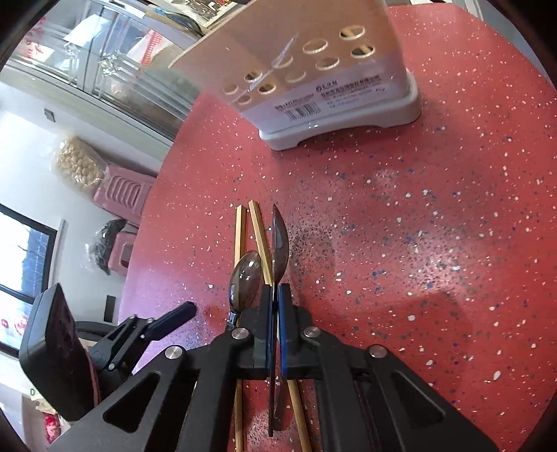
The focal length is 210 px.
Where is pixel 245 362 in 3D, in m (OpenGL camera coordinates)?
(-0.010, -0.045, -0.068)

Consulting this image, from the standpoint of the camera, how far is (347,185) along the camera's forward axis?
143 mm

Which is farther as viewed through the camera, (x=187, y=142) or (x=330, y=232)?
(x=187, y=142)

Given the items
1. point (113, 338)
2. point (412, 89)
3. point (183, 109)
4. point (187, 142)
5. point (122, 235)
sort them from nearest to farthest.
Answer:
point (412, 89), point (113, 338), point (187, 142), point (183, 109), point (122, 235)

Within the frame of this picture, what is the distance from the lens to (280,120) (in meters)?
0.159

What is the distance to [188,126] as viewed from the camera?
456 mm

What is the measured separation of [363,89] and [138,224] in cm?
153.6

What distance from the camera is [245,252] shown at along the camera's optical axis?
0.601 ft

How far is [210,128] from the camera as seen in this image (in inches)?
13.59

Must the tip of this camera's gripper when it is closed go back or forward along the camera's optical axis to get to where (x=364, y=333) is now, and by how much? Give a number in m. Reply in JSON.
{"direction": "back", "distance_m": 0.024}

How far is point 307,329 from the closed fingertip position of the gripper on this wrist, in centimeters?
5.1

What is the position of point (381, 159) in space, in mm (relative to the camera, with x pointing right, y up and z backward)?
(77, 55, -130)

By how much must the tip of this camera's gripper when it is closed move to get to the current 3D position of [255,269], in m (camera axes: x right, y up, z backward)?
(-0.014, 0.013, -0.030)

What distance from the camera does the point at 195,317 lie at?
0.664ft

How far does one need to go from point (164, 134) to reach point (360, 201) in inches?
44.98

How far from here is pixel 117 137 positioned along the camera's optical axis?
0.841 m

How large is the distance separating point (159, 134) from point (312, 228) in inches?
44.47

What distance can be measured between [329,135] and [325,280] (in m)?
0.122

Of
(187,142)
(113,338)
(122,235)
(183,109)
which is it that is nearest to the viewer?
(113,338)

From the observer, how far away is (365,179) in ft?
0.441

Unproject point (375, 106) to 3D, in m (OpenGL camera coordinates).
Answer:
(0.073, 0.093, -0.118)

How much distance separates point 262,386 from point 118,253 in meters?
1.491

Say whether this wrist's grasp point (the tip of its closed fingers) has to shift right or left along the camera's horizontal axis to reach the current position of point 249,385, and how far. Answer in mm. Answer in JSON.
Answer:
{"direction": "left", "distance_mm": 19}

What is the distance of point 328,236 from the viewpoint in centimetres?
14.0

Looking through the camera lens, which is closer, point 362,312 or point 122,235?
point 362,312

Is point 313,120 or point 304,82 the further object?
point 313,120

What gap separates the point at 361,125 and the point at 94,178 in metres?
1.515
